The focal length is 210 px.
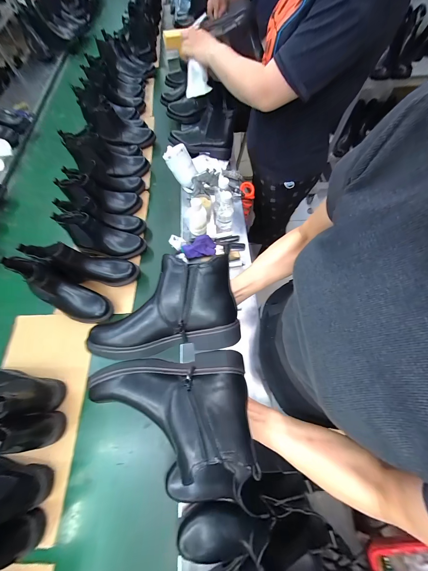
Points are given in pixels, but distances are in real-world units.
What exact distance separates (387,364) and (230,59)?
34.22 inches

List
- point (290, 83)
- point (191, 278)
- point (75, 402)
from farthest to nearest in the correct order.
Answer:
point (75, 402)
point (290, 83)
point (191, 278)

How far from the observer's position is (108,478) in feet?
1.743

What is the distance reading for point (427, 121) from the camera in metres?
0.160

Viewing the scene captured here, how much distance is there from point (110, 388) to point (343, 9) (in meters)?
0.819

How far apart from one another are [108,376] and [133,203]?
693 millimetres

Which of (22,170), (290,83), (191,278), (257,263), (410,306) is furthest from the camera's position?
(22,170)

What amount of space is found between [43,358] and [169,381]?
53.0 centimetres

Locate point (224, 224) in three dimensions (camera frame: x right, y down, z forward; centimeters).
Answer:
(3.7, -21.3, 73.6)

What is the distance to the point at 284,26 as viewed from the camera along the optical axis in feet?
1.623

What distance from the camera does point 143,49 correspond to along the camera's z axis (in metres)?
1.302

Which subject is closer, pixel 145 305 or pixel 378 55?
pixel 145 305

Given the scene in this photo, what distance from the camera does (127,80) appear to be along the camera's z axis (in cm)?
114.1

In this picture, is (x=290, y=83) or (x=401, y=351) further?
(x=290, y=83)

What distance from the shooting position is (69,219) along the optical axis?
66.0 cm

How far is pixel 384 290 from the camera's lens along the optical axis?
0.593ft

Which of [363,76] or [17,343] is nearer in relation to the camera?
[363,76]

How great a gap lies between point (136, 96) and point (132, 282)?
1082mm

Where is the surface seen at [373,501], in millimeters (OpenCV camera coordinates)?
(192, 261, 254)

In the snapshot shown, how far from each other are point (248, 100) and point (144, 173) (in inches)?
19.07

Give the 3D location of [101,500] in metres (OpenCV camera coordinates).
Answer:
(-0.271, 0.519, 0.509)

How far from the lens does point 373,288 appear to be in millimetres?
188

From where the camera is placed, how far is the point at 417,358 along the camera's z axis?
155 millimetres
